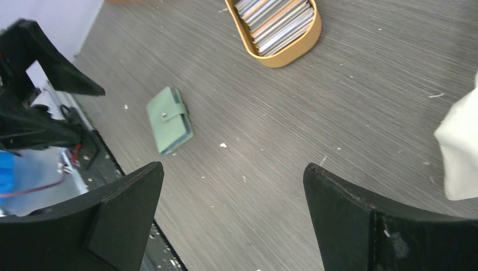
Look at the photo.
If I flick the green holder near column 166, row 110 sideways toward whichever left-or-right border of the image is farthest, does it go right or left? right
If this photo were flipped left-to-right, on which side would the green holder near column 166, row 110 appear, left or right? right
